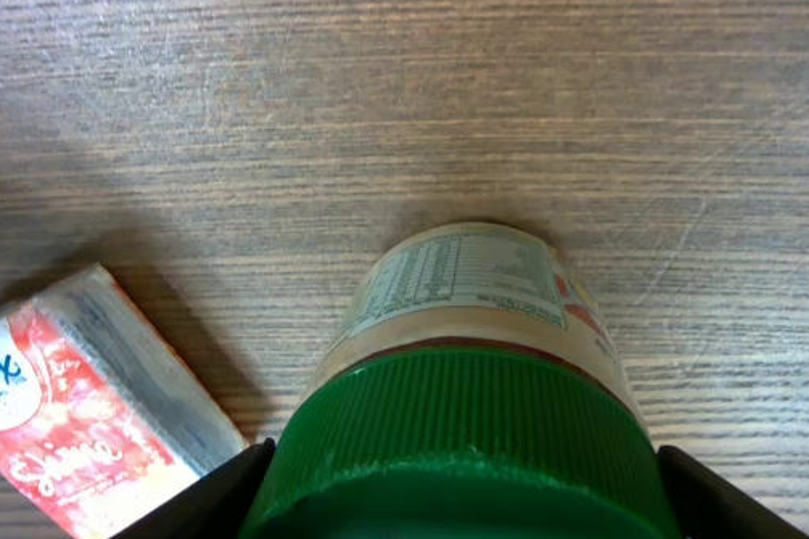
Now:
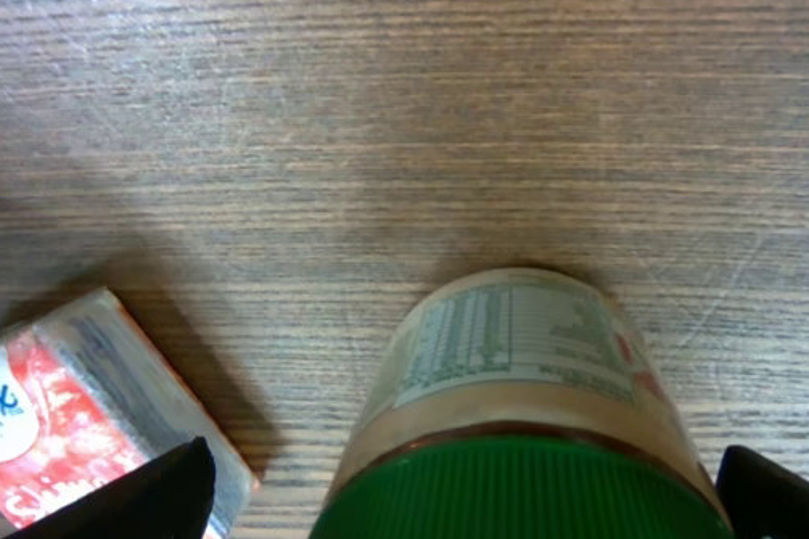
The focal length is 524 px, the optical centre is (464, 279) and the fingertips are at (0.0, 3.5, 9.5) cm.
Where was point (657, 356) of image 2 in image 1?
[615, 314]
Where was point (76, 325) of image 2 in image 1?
[73, 299]
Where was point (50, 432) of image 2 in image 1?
[52, 398]
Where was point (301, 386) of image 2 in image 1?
[288, 354]
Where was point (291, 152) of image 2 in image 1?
[272, 131]
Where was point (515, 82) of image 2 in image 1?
[477, 63]
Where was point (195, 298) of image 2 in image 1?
[184, 272]
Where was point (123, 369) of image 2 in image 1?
[118, 339]
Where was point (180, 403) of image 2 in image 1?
[174, 371]
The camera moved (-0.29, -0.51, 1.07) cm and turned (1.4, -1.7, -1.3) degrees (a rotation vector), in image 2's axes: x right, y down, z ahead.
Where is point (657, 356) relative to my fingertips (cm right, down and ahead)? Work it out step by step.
In image 1: (615, 314)
Lens distortion: small
Without the rotation = (615, 314) rotated by (-1.4, 1.7, 1.3) degrees = (631, 331)
Shift in x = 631 - 657 = -26 px
Pixels from centre = 631 - 464 = 167 px
Depth = (focal length × move right - pixels from centre × move ahead) / shift = (524 × (-0.29) - 167 × 1.07) / (-26) = (-151.96 - 178.69) / (-26) = -330.65 / (-26) = 12.7 cm
Right of the camera = (x - centre x) × depth / focal length = (657 - 464) × 12.7 / 524 = 4.7 cm
Down from the camera = (y - centre y) × depth / focal length = (356 - 279) × 12.7 / 524 = 1.9 cm
Offset = (right, down, depth) - fingertips = (4.7, 1.9, 12.7) - (0.0, 3.5, 9.5) = (4.7, -1.6, 3.2) cm
Is that point where the fingertips would close? no
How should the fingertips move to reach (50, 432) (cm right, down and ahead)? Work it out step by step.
In image 1: (52, 398)
Lens distortion: small
Without the rotation = (52, 398) rotated by (-1.4, 1.7, 1.3) degrees = (72, 400)
Shift in y = 400 - 432 = -32 px
Pixels from centre = 400 - 279 = 121 px
Depth = (focal length × move down - pixels from centre × move ahead) / shift = (524 × (-0.51) - 121 × 1.07) / (-32) = (-267.24 - 129.47) / (-32) = -396.71 / (-32) = 12.4 cm
Right of the camera = (x - centre x) × depth / focal length = (50 - 464) × 12.4 / 524 = -9.8 cm
Down from the camera = (y - centre y) × depth / focal length = (432 - 279) × 12.4 / 524 = 3.6 cm
Offset = (right, down, depth) - fingertips = (-9.8, 3.6, 12.4) - (0.0, 3.5, 9.5) = (-9.8, 0.1, 2.9) cm
Is that point where the fingertips would close? no
